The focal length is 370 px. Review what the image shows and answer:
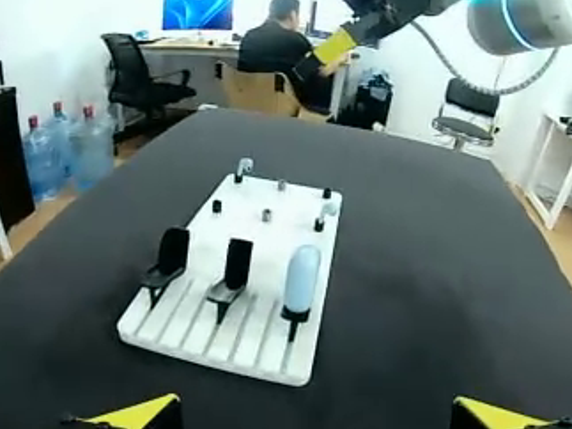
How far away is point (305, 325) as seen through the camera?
295 mm

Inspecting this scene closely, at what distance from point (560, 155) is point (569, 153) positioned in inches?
3.21

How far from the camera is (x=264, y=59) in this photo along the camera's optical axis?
167.6 cm

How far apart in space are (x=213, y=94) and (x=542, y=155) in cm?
250.0

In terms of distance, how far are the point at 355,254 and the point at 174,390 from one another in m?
0.238

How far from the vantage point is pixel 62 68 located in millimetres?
1980

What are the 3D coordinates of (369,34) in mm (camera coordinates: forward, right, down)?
(362, 84, -196)

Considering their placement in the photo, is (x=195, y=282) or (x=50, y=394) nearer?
(x=50, y=394)

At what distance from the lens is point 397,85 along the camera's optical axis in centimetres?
264.0

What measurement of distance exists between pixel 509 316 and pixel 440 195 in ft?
0.861

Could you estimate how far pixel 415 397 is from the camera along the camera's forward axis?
0.244 metres

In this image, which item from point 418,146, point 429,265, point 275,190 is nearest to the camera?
point 429,265

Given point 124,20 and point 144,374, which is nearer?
point 144,374

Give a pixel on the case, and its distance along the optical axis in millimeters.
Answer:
[301, 275], 264 millimeters

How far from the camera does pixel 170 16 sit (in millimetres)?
2508

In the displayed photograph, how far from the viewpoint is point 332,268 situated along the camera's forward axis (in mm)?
371

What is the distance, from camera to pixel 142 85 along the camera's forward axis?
209.4cm

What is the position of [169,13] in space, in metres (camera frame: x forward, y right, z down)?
(2.497, -0.915, -1.577)
